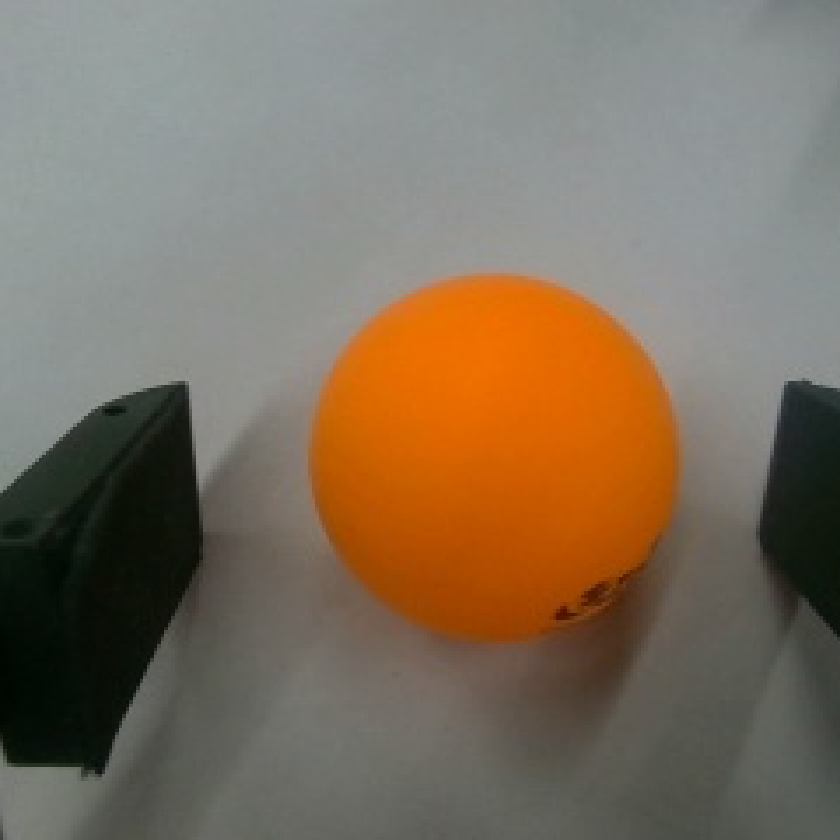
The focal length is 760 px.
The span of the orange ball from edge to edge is 37mm.
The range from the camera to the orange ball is 68mm.
